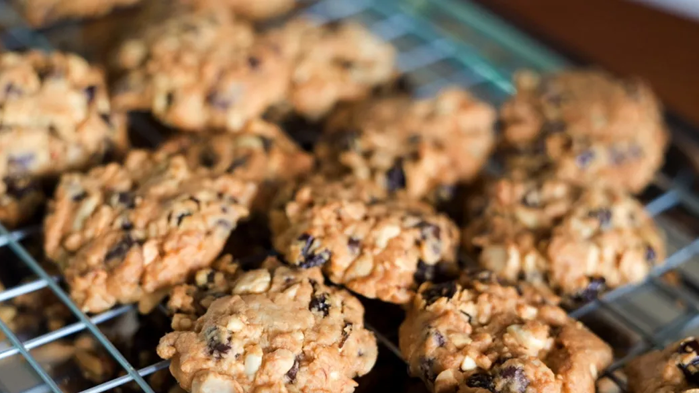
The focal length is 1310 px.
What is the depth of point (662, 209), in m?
0.42
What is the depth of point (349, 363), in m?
0.33
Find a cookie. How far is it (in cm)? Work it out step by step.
Location: (272, 346)
Opposite edges: (161, 357), (369, 331)
Span in pixels = √((369 - 161)² + (357 - 331)²) = 210 px
Actual span ≈ 5.2 cm
Distance from the camera = focal length × actual span / span in pixels = 1310 × 5.2 / 210 = 32.4 cm
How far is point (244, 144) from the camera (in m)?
0.40
